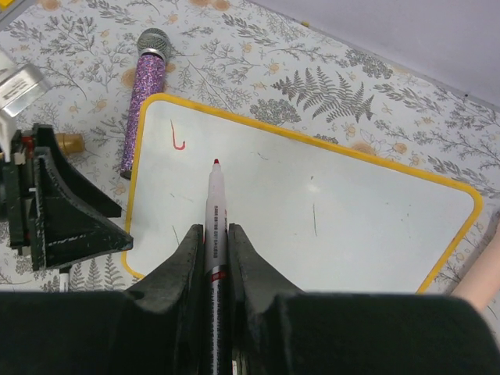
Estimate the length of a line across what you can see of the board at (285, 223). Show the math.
Real size ~ 29.5 cm
Edges: (131, 180), (439, 267)
Apparent size = sqrt((439 - 131)**2 + (267 - 180)**2) = 320 px
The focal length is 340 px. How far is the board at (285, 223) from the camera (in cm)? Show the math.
Depth = focal length * real size / apparent size = 340 * 29.5 / 320 = 31.3 cm
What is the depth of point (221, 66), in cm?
53.1
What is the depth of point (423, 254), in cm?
29.6
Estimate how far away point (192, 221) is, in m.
0.337
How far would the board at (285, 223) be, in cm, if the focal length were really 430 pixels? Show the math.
Depth = focal length * real size / apparent size = 430 * 29.5 / 320 = 39.6 cm
